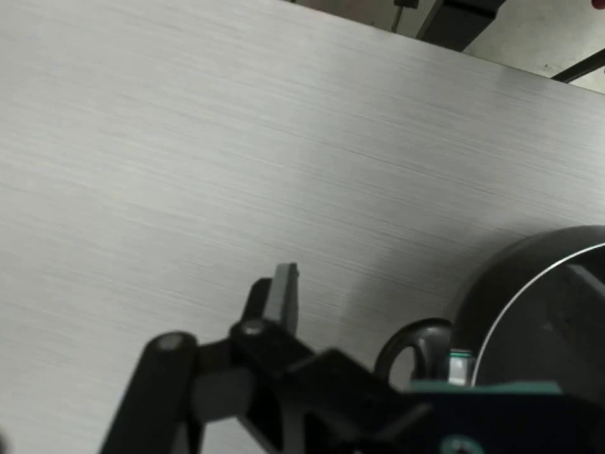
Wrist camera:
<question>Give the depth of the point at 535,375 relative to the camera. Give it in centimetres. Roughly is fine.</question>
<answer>Its depth is about 44 centimetres.</answer>
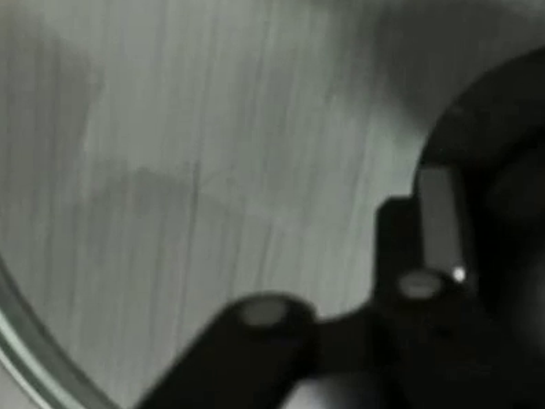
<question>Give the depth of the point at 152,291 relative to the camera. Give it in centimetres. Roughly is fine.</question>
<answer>Its depth is about 23 centimetres.</answer>
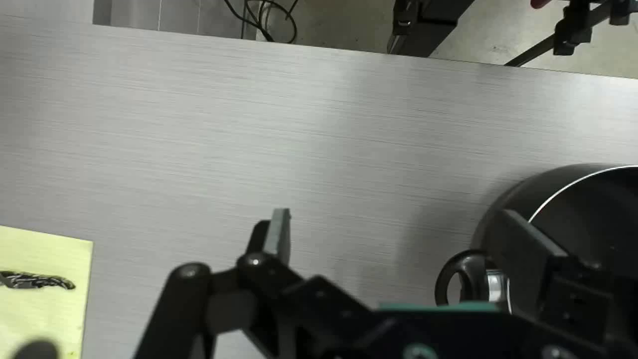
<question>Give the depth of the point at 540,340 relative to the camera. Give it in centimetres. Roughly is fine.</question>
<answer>Its depth is about 8 centimetres.</answer>
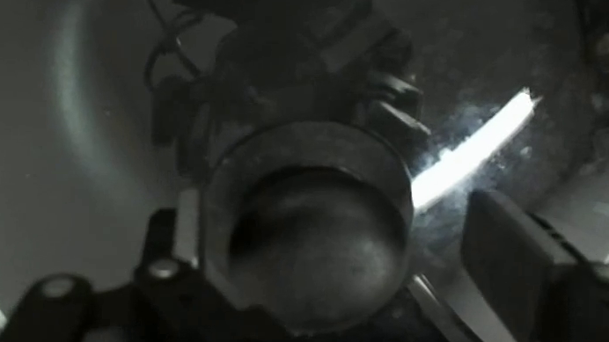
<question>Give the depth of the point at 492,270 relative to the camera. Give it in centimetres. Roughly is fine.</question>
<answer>Its depth is about 16 centimetres.</answer>
